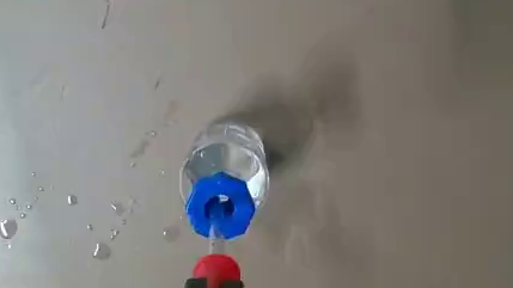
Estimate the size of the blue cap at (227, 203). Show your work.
Real size ≈ 3.3 cm
Edge pixels: (189, 217), (250, 196)
Size in pixels = sqrt((250 - 189)^2 + (217 - 196)^2) = 65 px
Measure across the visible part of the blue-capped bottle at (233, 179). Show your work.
Real size ≈ 5.3 cm
Edge pixels: (181, 179), (268, 179)
Size in pixels = 268 - 181 = 87 px
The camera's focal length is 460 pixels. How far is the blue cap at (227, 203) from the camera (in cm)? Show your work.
Depth = focal length * real size / size in pixels = 460 * 3.3 / 65 = 23.4 cm
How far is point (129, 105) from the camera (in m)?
0.332
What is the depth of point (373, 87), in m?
0.331
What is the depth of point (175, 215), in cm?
35.3
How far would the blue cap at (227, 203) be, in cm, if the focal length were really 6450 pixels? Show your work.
Depth = focal length * real size / size in pixels = 6450 * 3.3 / 65 = 327.5 cm
